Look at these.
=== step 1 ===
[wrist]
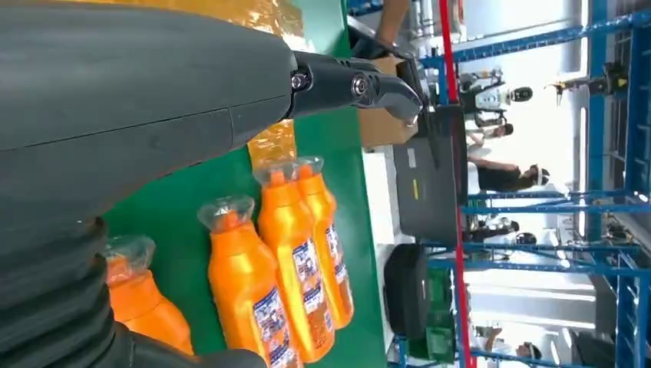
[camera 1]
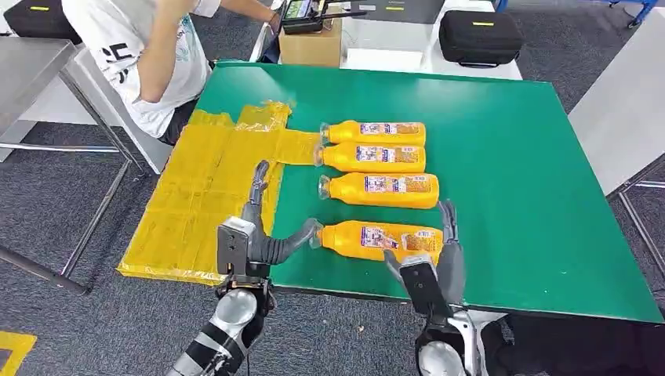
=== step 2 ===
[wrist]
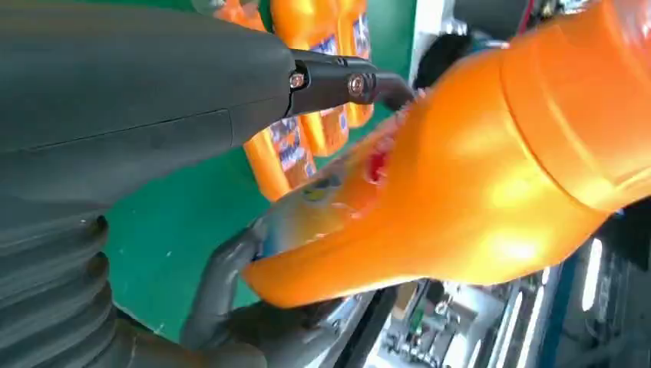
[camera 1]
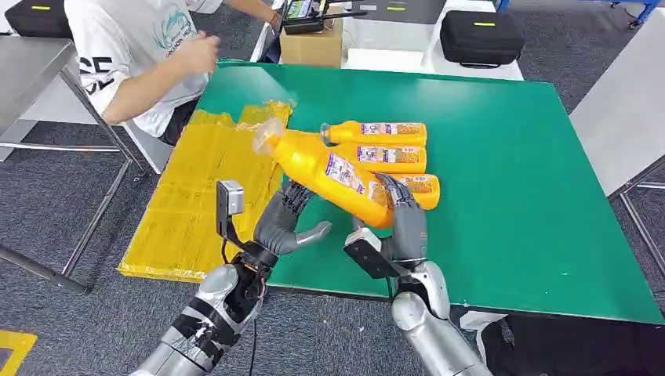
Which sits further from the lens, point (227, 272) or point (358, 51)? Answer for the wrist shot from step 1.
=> Point (358, 51).
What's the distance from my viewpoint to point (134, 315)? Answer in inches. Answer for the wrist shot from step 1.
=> Approx. 9.5 in.
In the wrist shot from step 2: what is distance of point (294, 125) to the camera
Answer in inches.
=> Approx. 15.5 in.
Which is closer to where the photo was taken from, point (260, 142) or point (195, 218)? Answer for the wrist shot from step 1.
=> Point (195, 218).
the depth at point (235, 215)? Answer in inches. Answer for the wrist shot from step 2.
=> Approx. 17.3 in.
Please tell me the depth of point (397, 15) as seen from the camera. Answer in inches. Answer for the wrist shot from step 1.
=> Approx. 37.6 in.
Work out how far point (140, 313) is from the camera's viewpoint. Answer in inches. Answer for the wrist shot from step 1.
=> Approx. 9.6 in.
